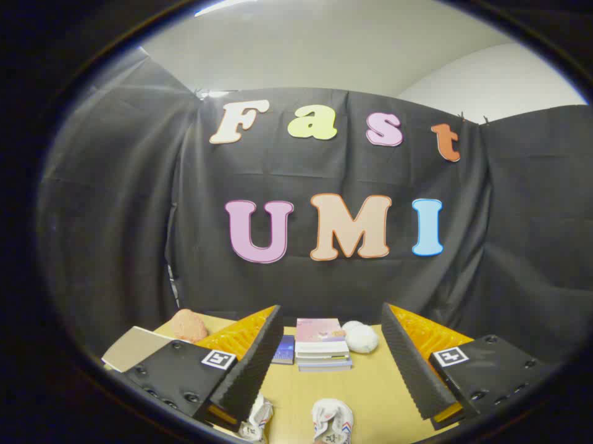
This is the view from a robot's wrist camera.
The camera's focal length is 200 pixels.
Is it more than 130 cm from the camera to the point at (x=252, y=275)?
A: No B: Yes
A
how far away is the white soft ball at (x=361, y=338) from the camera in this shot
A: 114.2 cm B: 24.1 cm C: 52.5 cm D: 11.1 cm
C
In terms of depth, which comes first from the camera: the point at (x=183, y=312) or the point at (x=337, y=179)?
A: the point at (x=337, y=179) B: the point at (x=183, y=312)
B
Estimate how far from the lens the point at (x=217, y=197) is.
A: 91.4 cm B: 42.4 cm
A
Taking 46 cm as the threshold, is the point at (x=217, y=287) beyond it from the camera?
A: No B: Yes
B
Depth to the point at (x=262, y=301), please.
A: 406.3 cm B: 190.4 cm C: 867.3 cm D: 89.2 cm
D
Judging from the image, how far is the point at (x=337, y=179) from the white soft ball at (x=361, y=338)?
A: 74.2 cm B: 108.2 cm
A
